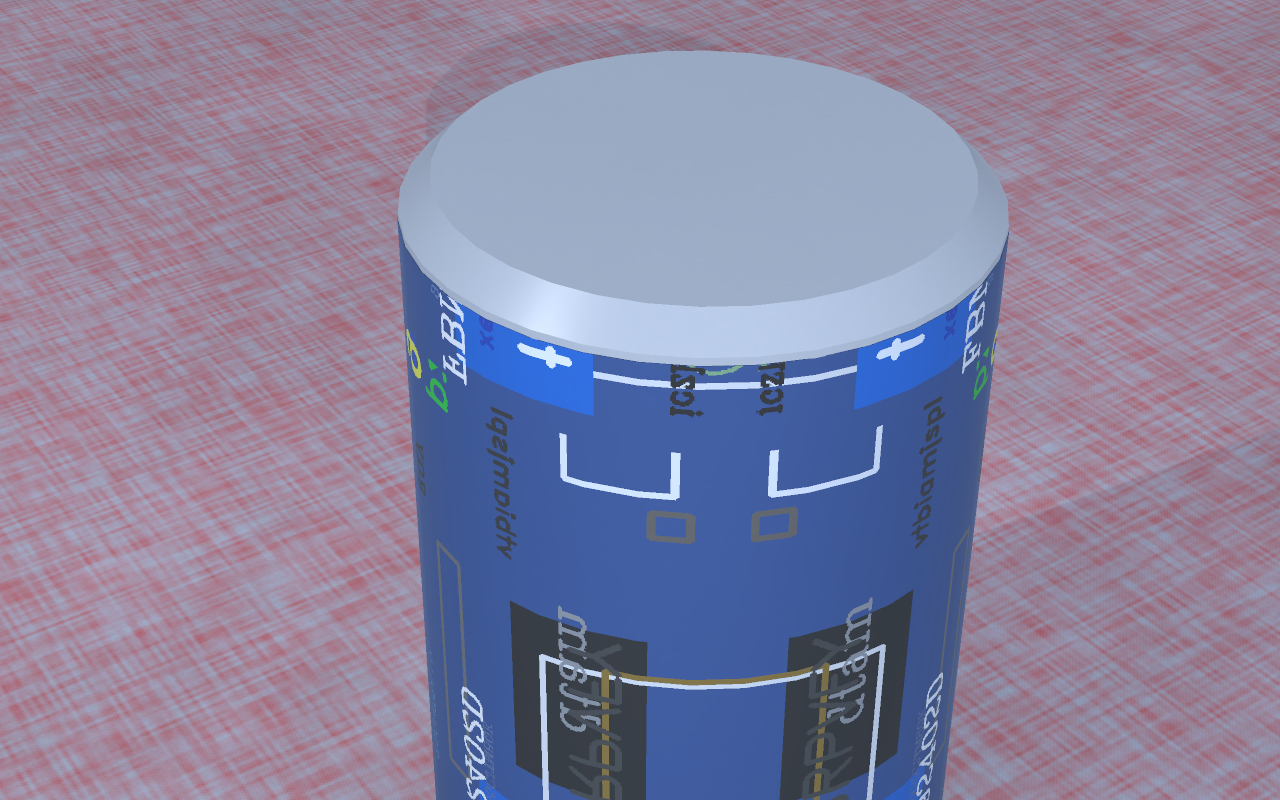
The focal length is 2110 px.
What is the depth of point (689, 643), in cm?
24.8
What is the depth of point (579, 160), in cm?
25.5
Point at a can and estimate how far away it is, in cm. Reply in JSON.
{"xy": [697, 430], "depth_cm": 23.1}
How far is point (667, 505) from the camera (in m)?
0.237
